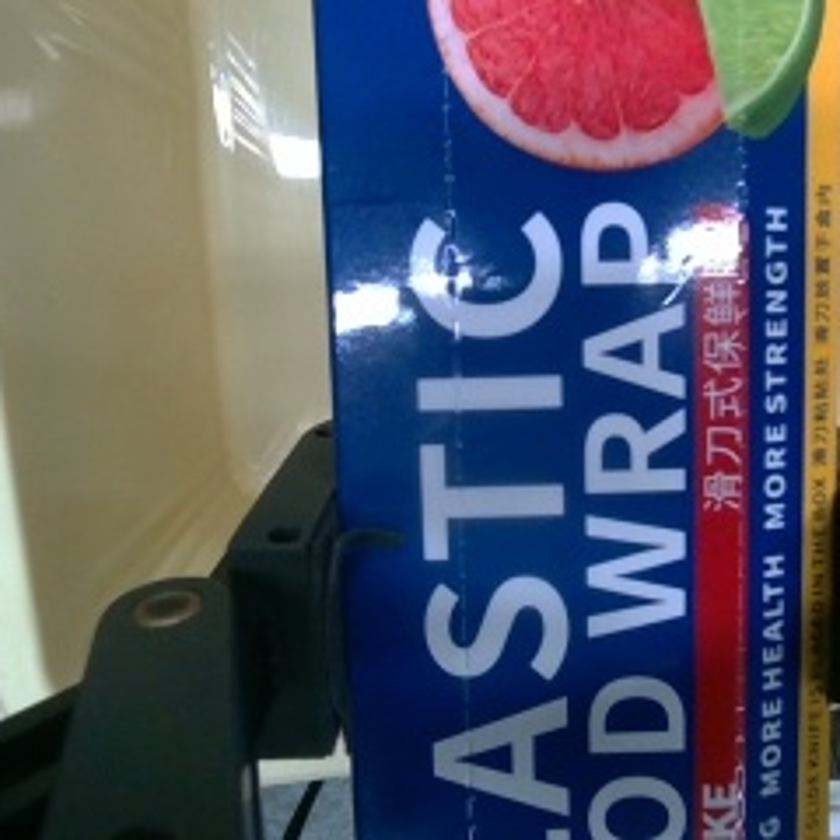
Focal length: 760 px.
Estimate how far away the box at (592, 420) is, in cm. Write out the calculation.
Actual span ≈ 5.2 cm
Endpoints: (337, 420), (834, 420)
Span in the image = 834 - 337 = 497 px
Depth = focal length · actual span / span in the image = 760 · 5.2 / 497 = 8.0 cm
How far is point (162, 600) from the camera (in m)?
0.068
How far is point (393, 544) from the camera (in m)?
0.080
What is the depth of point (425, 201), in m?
0.076
